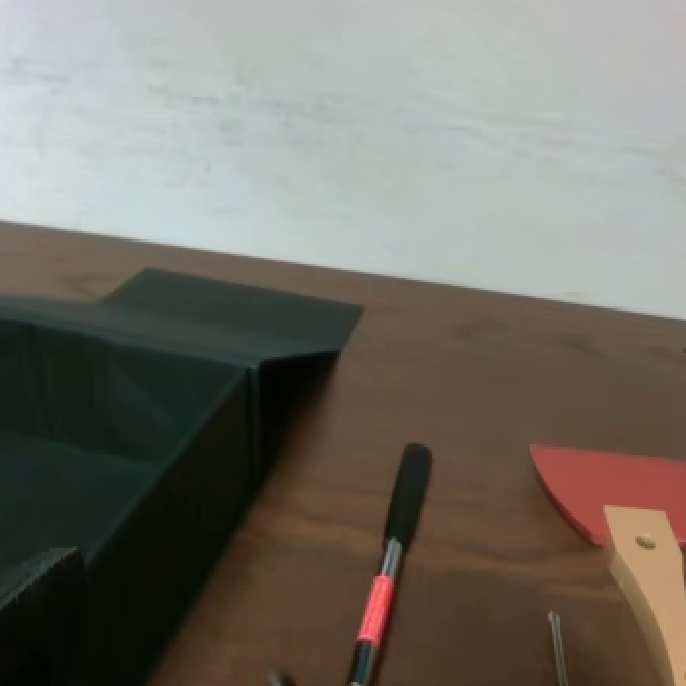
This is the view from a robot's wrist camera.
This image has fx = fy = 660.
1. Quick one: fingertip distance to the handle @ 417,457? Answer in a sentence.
I estimate 29.5 centimetres.
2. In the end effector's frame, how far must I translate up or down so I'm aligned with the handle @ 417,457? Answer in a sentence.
It's 14.1 centimetres down.
